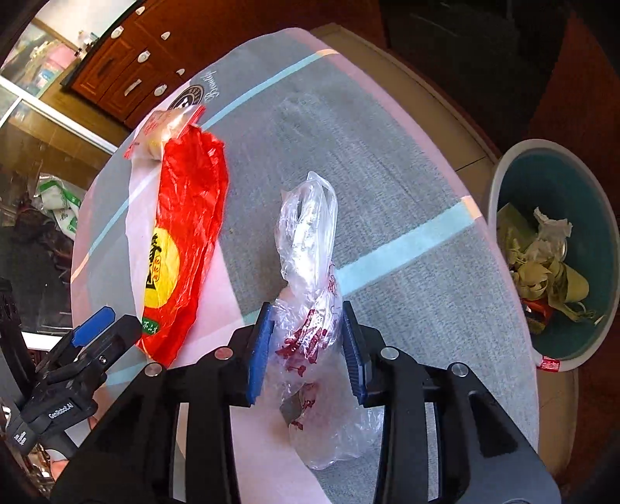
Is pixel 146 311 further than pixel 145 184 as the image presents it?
No

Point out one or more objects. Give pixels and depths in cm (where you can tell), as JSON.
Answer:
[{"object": "clear plastic bag", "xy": [310, 287]}, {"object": "bin", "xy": [500, 186], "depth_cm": 15.1}, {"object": "striped tablecloth", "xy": [407, 194], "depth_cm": 13.0}]

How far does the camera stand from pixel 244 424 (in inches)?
5.19

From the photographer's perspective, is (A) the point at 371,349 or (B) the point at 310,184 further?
(B) the point at 310,184

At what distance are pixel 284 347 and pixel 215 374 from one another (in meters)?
0.04

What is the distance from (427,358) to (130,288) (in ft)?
0.89

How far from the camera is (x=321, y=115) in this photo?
0.16 m

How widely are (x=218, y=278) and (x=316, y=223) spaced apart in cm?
9.1

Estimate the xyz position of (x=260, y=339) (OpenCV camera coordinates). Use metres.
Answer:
(-0.018, 0.034, 0.087)

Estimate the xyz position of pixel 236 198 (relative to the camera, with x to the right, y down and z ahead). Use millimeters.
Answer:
(-53, -39, 173)

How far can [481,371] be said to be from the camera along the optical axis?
93 millimetres

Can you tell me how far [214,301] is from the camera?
0.529 feet

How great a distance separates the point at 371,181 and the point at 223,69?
0.906 feet

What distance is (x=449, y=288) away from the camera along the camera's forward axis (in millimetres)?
112

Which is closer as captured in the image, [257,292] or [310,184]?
[310,184]

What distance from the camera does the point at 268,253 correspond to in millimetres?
154

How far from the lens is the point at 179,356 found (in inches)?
6.40

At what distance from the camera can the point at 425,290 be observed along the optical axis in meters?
0.12
